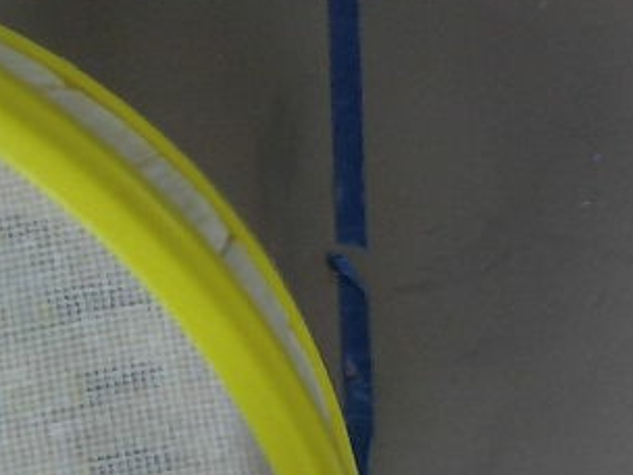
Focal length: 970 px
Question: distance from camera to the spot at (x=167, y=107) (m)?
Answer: 0.315 metres or so.

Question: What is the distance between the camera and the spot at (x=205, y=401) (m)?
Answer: Maybe 0.156 metres.

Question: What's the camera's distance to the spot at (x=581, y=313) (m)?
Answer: It's 0.326 metres away.

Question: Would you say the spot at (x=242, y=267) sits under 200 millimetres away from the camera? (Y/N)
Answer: Y

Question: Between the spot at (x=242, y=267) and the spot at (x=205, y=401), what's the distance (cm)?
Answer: 3.6 centimetres or so.

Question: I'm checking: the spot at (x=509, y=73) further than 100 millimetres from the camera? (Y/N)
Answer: Y

